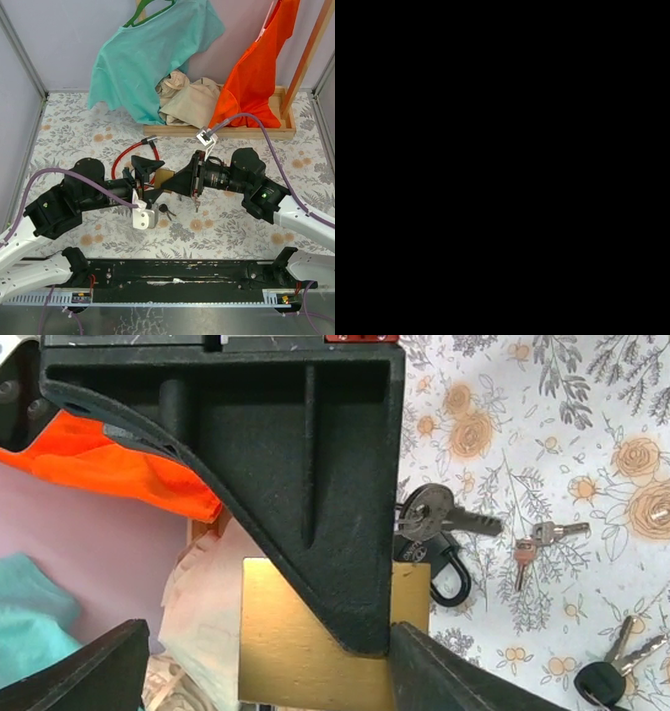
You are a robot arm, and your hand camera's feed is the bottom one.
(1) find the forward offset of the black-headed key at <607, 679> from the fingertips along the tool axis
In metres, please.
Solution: 0.082 metres
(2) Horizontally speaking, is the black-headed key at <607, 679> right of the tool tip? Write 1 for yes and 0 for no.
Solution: 1
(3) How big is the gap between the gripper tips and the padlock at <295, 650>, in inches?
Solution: 0.5 inches
